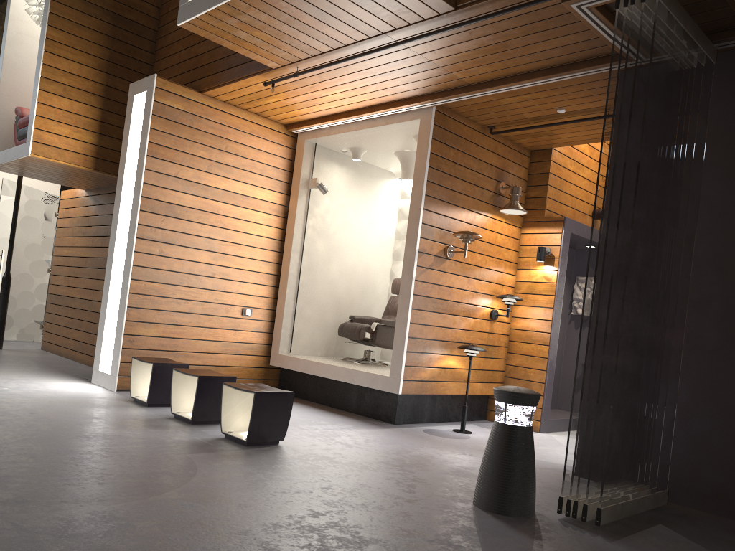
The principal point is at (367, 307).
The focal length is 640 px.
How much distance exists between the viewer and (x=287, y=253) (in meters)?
7.25

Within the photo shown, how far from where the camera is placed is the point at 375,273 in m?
8.19

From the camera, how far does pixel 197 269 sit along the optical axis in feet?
21.6

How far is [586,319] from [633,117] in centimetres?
115

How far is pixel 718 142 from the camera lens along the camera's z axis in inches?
168

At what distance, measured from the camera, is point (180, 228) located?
643cm

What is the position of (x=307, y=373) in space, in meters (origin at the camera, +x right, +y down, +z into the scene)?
(-0.64, 0.71, 6.80)

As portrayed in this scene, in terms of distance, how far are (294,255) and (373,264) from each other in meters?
1.28

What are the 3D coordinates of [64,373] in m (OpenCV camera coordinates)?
(-3.29, 0.72, 6.89)

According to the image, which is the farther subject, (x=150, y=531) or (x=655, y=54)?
(x=655, y=54)

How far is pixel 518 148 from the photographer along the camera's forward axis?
695cm

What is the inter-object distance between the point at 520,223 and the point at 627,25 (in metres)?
3.56

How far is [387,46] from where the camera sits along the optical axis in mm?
4695

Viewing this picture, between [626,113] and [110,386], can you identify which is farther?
[110,386]

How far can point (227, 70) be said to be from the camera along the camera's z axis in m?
6.13

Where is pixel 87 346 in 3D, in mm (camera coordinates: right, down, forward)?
(-3444, 488, 7832)

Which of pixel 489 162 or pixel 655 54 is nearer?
pixel 655 54

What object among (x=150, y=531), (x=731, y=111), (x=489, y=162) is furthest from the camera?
(x=489, y=162)

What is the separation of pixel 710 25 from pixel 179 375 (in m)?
4.53

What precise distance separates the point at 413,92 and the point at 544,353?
9.89 ft

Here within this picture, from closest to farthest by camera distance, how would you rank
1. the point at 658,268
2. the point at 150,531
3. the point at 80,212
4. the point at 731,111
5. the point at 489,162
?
the point at 150,531 < the point at 658,268 < the point at 731,111 < the point at 489,162 < the point at 80,212

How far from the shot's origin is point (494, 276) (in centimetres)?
680

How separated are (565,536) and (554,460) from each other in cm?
212
